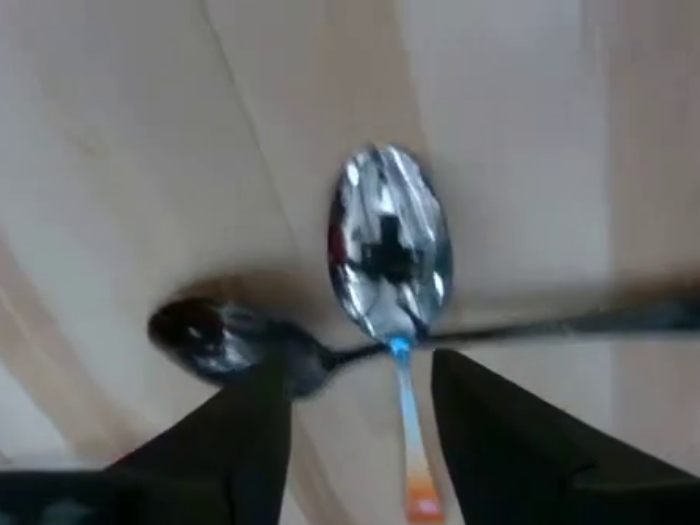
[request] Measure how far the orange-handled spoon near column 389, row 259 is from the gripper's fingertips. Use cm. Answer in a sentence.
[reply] The fingertips are 4.5 cm from the orange-handled spoon near column 389, row 259.
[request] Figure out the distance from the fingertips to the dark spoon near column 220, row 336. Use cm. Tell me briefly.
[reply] 6.9 cm away.
